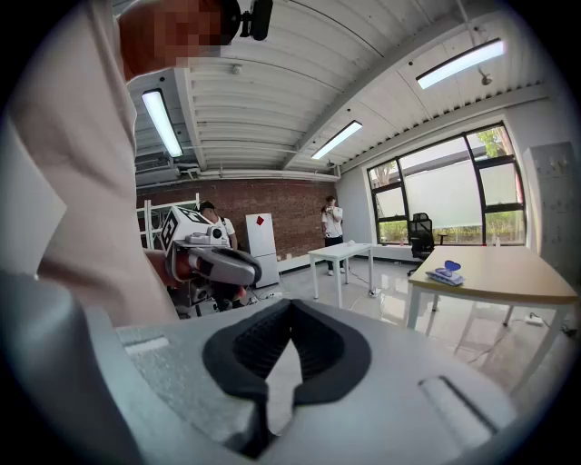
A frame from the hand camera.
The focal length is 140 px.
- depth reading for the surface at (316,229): 4.13 metres
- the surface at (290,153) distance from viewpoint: 3.01 metres
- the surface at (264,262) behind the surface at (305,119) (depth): 0.85 metres
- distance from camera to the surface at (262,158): 3.13 metres
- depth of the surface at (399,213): 3.03 metres
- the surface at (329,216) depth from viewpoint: 3.11 metres
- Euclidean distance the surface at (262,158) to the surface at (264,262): 2.51 metres
